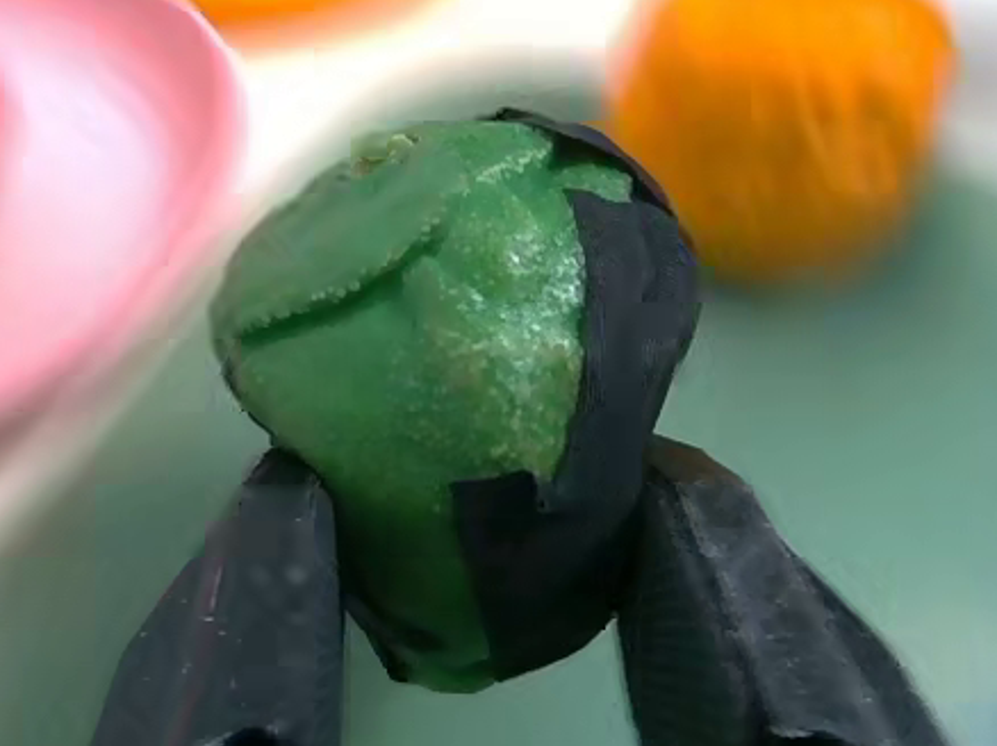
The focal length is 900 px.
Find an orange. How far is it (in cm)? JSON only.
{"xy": [779, 80], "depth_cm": 16.1}
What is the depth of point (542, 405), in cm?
7.1
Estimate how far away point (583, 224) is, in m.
0.08
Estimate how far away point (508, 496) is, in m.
0.07
